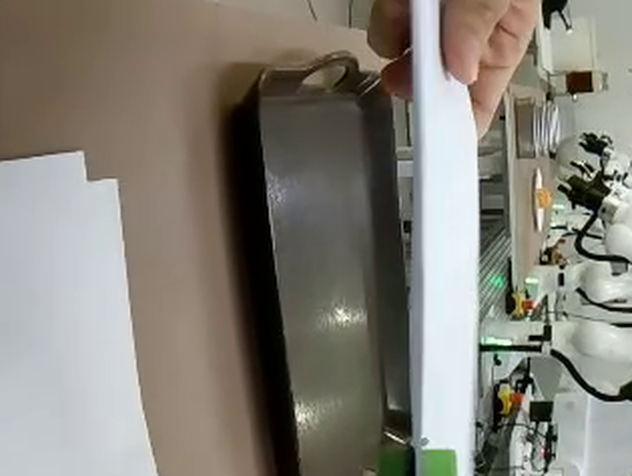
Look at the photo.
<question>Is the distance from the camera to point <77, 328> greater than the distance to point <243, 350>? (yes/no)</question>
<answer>no</answer>
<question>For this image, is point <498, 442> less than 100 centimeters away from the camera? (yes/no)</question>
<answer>no</answer>
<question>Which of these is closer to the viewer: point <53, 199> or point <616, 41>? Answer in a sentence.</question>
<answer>It looks like point <53, 199> is nearer.</answer>
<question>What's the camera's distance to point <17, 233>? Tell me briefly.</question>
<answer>Around 30.7 centimeters.</answer>
